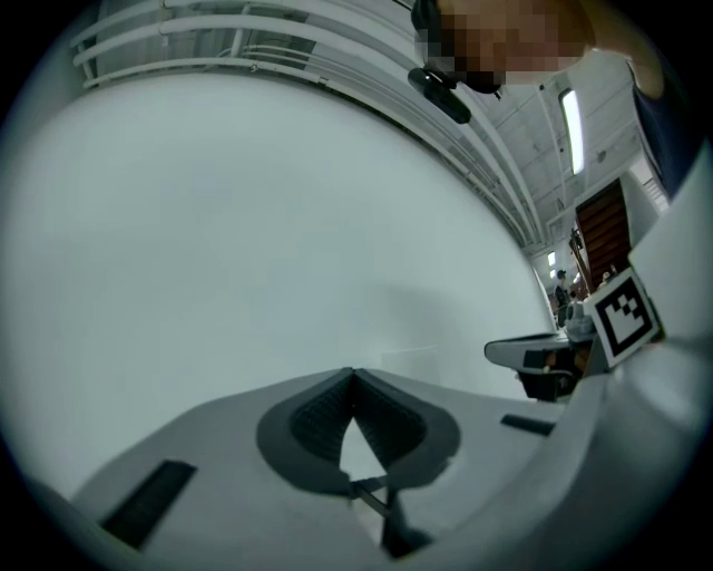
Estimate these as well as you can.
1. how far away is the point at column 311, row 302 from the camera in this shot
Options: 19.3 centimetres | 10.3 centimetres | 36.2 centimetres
19.3 centimetres
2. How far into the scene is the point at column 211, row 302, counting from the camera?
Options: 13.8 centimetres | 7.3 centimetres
13.8 centimetres
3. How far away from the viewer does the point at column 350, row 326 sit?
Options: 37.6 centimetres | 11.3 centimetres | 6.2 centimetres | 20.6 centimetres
20.6 centimetres
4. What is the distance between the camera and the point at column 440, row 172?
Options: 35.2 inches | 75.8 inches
35.2 inches
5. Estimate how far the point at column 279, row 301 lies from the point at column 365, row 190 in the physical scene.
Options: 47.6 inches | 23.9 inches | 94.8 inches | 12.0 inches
12.0 inches
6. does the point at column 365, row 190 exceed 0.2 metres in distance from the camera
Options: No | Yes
Yes
